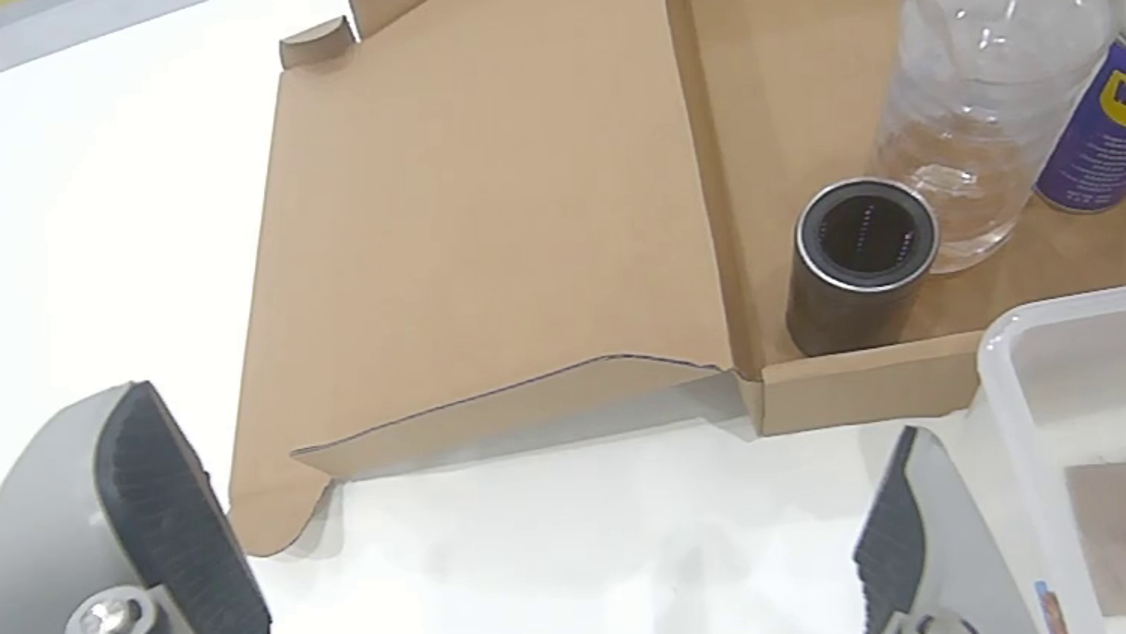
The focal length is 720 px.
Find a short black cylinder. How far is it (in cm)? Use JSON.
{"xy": [867, 238], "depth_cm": 28.4}
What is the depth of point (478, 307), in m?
0.34
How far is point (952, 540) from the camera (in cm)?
9.9
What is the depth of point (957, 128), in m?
0.24
